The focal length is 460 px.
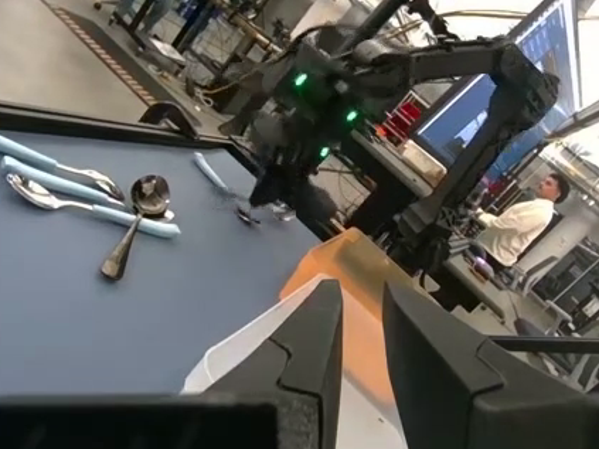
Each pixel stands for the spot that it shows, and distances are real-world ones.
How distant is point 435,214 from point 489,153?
12.1cm

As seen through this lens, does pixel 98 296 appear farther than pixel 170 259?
No

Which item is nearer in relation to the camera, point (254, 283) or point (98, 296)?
point (98, 296)

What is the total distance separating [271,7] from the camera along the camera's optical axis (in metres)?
3.746

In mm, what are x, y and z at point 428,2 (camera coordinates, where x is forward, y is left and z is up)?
(1087, -313, 540)

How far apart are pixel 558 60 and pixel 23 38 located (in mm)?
2678

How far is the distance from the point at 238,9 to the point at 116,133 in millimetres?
3366

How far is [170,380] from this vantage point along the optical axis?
1.061ft

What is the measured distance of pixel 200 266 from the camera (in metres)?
0.462

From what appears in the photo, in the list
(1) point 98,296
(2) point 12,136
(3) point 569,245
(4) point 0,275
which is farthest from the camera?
(3) point 569,245

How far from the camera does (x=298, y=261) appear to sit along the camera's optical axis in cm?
64.7

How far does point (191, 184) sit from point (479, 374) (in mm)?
572

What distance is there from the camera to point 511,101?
62.9 centimetres

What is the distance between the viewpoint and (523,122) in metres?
0.632

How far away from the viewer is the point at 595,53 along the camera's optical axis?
2.897 metres

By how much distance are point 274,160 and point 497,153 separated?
337 mm

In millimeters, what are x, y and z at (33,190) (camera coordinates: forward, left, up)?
(375, 212, 27)

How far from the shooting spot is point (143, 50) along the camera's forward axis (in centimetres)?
361.5

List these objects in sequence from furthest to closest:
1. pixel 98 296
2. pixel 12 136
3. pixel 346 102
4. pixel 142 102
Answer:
pixel 142 102, pixel 346 102, pixel 12 136, pixel 98 296

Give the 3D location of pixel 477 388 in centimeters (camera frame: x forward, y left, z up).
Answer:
(5.9, -2.3, -2.1)

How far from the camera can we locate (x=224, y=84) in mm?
3578

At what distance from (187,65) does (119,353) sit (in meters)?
3.678

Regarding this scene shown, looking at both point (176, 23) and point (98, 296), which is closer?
point (98, 296)
